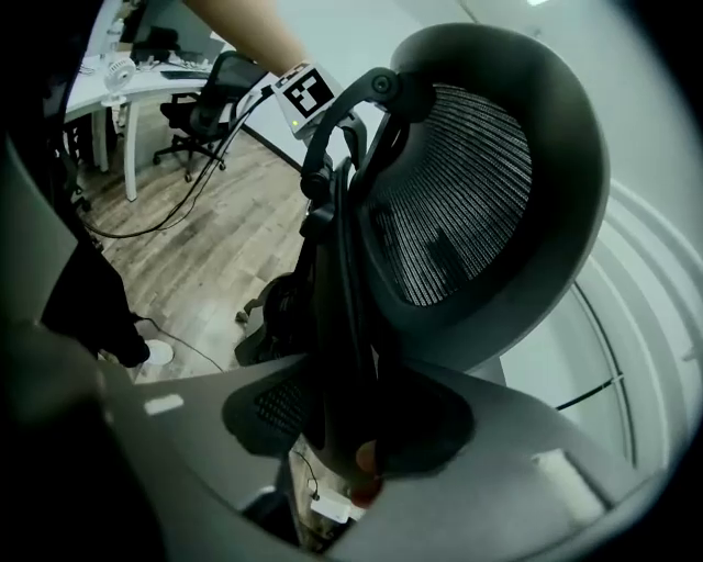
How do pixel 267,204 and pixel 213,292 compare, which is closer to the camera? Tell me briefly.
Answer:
Between pixel 267,204 and pixel 213,292, the lens is nearest to pixel 213,292.
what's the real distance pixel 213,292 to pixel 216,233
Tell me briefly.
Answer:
The distance from pixel 213,292 to pixel 216,233 is 43.7 cm.
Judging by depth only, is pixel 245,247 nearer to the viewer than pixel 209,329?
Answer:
No.
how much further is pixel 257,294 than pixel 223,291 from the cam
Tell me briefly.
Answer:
Taking pixel 223,291 as the reference, pixel 257,294 is farther away by 16.3 cm.
